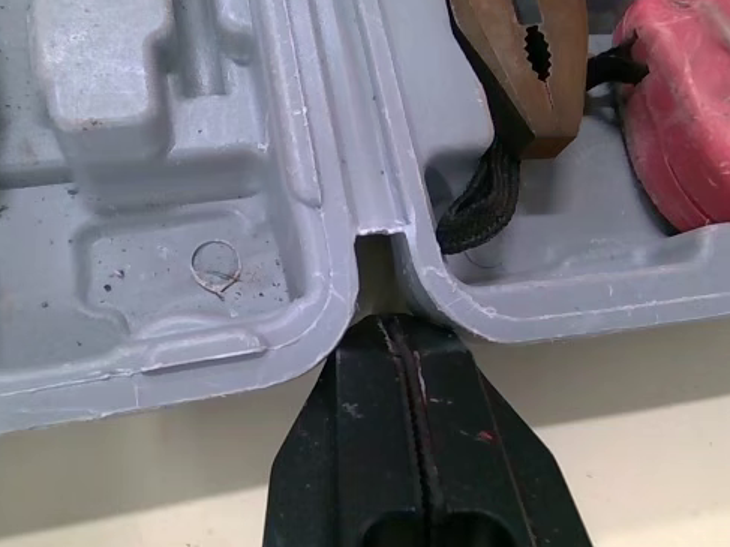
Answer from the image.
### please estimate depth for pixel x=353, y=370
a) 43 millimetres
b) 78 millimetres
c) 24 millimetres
b)

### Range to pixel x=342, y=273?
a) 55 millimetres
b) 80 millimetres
b)

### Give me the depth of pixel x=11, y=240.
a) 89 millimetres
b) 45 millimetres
a)

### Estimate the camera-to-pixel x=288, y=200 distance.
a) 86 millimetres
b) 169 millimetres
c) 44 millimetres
a)

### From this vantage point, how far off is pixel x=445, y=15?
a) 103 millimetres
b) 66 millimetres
a)

